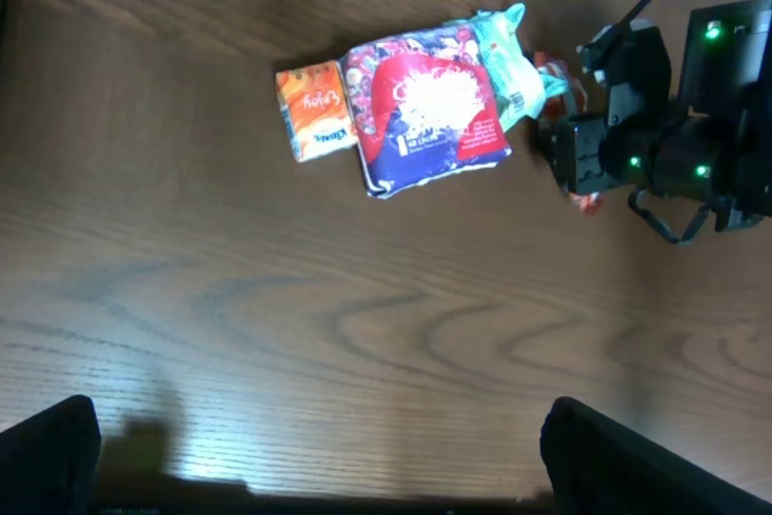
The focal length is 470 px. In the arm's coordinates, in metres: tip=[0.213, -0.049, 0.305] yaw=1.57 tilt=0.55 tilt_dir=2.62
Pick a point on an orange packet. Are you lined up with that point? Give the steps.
Orange packet: pixel (310, 90)
Going straight down, the gripper lands at: (211, 301)
Error right in the image ≈ 0.076 m
Error up in the image ≈ 0.177 m
Image right, in the arm's axes = (cos(yaw), sin(yaw)) = (cos(1.57), sin(1.57)) = (0.001, 1.000)
Image up, in the arm's axes = (-sin(yaw), cos(yaw)) = (-1.000, 0.001)
Move = error right × image right + error up × image up = 0.076 × (0.001, 1.000) + 0.177 × (-1.000, 0.001) = (-0.177, 0.076) m
New position = tip + move = (0.213, -0.049) + (-0.177, 0.076) = (0.036, 0.027) m
Length of the move = √((-0.177)² + 0.076²) = 0.193 m
Lined up (within 0.02 m)? 0.193 ≥ 0.02, so no
